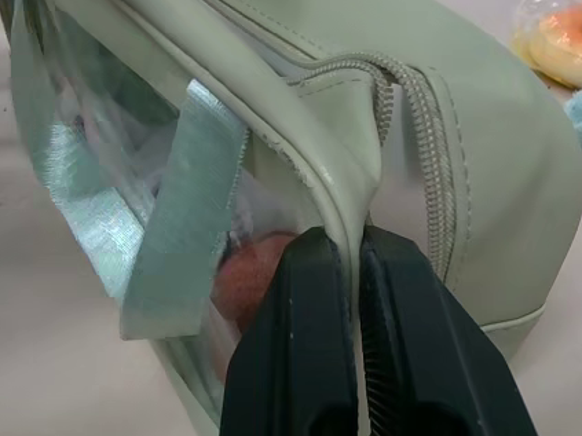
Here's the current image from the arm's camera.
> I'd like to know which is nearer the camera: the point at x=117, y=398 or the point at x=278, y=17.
the point at x=278, y=17
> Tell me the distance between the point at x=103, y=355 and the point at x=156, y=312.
115 mm
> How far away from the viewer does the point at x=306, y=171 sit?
95 mm
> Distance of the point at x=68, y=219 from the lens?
189 mm
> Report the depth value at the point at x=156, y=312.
139 mm
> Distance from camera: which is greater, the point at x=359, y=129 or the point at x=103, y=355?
the point at x=103, y=355
